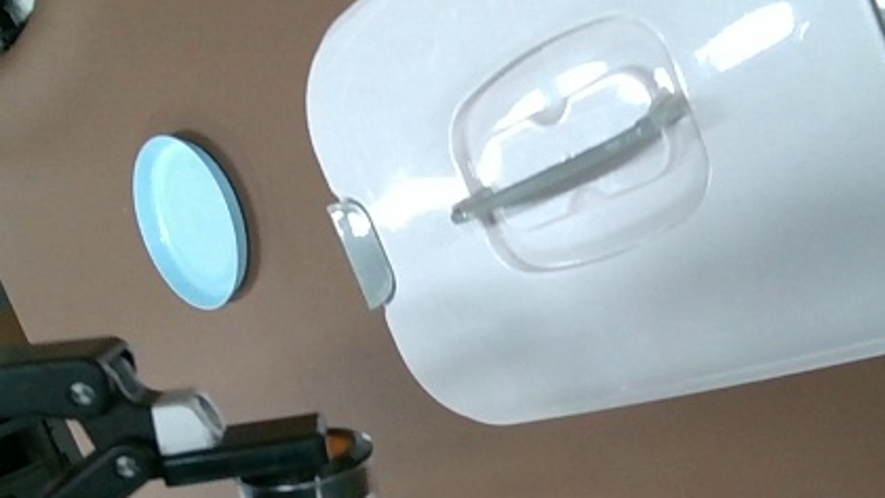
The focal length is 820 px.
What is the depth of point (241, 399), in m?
0.933
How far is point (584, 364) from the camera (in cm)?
41.2
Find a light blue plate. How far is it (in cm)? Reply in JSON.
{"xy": [188, 212], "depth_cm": 86.0}
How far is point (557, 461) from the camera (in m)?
0.646
